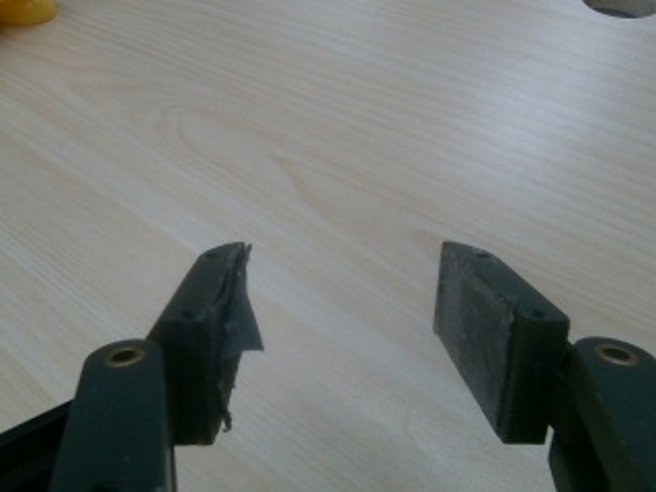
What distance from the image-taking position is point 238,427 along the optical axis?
0.16 metres

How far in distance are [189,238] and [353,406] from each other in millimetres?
107

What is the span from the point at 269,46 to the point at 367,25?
2.82 inches

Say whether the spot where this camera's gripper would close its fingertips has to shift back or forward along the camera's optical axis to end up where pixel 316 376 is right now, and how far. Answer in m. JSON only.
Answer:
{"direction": "forward", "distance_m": 0.056}

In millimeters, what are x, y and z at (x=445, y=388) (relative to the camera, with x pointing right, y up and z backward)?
(43, -52, -165)

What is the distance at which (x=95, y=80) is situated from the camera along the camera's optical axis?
0.935ft

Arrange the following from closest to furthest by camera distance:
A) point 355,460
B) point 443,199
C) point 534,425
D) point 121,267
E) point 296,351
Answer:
point 534,425 < point 355,460 < point 296,351 < point 121,267 < point 443,199

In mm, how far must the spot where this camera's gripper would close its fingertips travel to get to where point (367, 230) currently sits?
98

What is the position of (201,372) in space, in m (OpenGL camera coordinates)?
(-0.020, -0.020, -0.070)

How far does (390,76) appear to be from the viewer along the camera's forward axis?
279mm

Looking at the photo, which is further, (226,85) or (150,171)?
(226,85)

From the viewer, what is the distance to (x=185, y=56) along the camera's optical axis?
299 mm

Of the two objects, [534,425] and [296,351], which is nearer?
[534,425]

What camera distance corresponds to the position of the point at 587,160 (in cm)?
23.3

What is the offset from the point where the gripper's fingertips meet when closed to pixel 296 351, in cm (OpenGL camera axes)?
(-1.5, -3.5, -6.1)

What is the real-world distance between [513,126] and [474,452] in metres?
0.17

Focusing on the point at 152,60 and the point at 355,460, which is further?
the point at 152,60

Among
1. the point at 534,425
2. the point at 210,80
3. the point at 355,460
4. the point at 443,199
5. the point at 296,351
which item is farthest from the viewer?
the point at 210,80

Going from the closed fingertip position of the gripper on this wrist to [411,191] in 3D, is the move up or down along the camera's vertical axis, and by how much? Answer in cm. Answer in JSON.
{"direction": "up", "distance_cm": 3.3}

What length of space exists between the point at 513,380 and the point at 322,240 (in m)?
0.14

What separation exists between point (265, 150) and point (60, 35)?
212 millimetres

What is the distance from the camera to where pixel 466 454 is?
15.2 cm

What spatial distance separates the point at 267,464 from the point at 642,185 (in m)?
0.21

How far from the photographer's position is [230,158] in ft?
0.78

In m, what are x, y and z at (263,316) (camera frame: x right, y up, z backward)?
(-0.027, -0.029, -0.183)

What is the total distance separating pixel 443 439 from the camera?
0.508ft

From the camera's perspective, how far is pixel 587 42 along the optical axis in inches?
11.67
